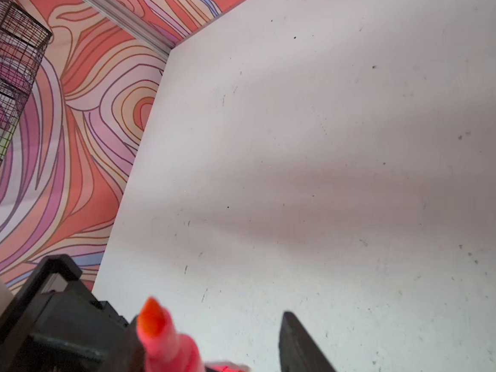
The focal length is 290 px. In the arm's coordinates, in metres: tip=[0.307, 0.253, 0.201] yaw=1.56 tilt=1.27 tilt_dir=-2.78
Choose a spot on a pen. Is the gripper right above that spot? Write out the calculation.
Pen: pixel (169, 357)
Going straight down, the gripper lands at: (410, 357)
Gap right in the image ~ 0.007 m, after correcting for the viewing angle (in raw pixels, the point is left of the landing spot)
Gap up in the image ~ -0.009 m
Image right, in the arm's axes = (cos(yaw), sin(yaw)) = (cos(1.56), sin(1.56)) = (0.011, 1.000)
Image up, in the arm's axes = (-sin(yaw), cos(yaw)) = (-1.000, 0.011)
Move = gap right * image right + gap up * image up = 0.007 * (0.011, 1.000) + (-0.009) * (-1.000, 0.011) = (0.009, 0.007) m
New position = tip + move = (0.307, 0.253) + (0.009, 0.007) = (0.316, 0.260) m
Length of the move = sqrt(0.009**2 + 0.007**2) = 0.011 m
Lined up (within 0.02 m)? 0.011 < 0.02, so yes
